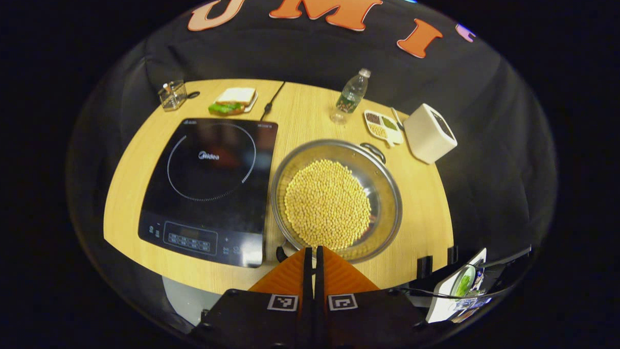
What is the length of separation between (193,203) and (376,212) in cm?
34.4

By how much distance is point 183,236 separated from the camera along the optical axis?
0.174 metres

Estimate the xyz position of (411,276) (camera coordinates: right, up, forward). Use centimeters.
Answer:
(25.3, -28.3, 26.3)

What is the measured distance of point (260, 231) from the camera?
8.70 inches

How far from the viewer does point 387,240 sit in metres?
0.244

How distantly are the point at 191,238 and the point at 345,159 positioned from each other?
34.0 centimetres

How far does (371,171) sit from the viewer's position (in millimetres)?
335

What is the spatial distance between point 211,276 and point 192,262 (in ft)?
0.145

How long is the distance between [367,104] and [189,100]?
0.660 m

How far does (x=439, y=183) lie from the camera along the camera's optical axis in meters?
0.455

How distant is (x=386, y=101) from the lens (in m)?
0.667

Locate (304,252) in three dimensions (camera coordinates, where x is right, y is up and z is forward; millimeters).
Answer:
(-5, -74, 122)

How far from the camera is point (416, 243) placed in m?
0.313

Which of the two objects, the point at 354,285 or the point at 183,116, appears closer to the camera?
the point at 354,285

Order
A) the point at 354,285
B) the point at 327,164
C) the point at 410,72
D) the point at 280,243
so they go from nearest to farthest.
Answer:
the point at 354,285
the point at 280,243
the point at 327,164
the point at 410,72

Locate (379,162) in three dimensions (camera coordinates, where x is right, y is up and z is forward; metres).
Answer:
(0.149, 0.029, 0.325)

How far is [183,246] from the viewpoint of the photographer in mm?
166

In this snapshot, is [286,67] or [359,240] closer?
[359,240]

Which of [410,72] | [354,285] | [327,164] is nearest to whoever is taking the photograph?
[354,285]

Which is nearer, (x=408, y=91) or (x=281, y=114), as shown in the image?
(x=281, y=114)

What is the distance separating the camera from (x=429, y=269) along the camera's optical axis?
0.831ft

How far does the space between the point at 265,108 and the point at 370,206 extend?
377mm

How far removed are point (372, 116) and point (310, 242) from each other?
1.635 feet
